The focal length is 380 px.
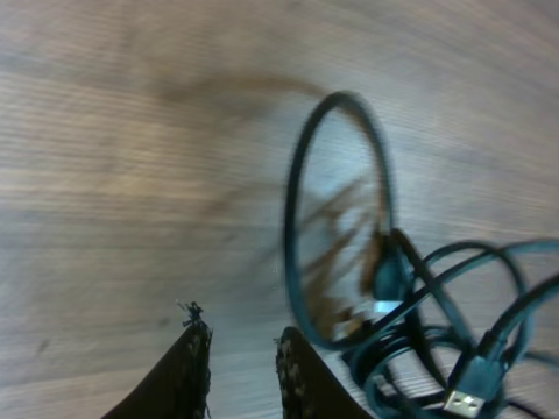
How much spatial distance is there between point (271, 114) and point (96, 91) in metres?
0.078

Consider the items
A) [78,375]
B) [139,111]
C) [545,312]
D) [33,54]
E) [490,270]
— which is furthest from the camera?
[545,312]

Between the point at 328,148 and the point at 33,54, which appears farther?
the point at 328,148

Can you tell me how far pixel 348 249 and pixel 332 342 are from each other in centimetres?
6.5

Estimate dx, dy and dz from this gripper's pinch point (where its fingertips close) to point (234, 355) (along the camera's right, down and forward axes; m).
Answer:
(-0.017, 0.050, 0.120)

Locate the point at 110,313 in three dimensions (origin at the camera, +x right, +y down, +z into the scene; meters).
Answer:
(-0.079, 0.048, 0.169)

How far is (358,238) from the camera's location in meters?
0.236

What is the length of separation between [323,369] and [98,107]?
12.7cm

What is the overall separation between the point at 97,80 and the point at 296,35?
0.298ft

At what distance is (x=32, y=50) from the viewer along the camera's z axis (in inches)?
4.94

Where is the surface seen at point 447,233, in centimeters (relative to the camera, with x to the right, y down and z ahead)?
(12.0, 1.7, 28.1)

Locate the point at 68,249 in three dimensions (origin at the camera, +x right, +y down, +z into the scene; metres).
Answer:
(-0.089, 0.017, 0.151)

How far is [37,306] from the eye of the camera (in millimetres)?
152

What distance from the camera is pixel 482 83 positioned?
25.0cm

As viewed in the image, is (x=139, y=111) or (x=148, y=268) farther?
(x=148, y=268)

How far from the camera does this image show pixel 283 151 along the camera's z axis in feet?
0.625

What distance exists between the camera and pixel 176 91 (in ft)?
0.509

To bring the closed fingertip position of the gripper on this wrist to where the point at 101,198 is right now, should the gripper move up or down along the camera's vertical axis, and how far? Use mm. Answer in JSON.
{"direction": "up", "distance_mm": 39}

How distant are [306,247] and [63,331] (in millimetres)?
130

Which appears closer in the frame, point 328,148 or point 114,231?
point 114,231

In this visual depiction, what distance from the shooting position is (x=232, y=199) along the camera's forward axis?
0.184m

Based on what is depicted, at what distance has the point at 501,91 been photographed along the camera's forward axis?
0.262 metres

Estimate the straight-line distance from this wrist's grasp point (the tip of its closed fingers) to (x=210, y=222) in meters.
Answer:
0.095

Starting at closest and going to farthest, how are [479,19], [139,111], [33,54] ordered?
[33,54] < [139,111] < [479,19]

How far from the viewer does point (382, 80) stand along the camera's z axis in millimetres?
209

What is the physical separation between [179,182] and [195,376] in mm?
106

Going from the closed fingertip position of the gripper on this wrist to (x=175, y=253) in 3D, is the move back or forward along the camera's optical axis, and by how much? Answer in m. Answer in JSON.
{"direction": "forward", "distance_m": 0.082}
